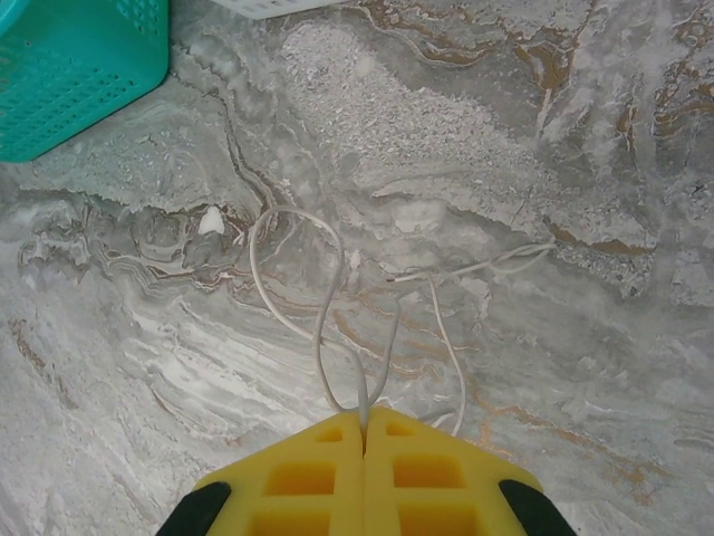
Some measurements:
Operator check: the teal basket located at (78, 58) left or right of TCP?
Left.
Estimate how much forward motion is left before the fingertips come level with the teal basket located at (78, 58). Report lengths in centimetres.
~21.9 cm.
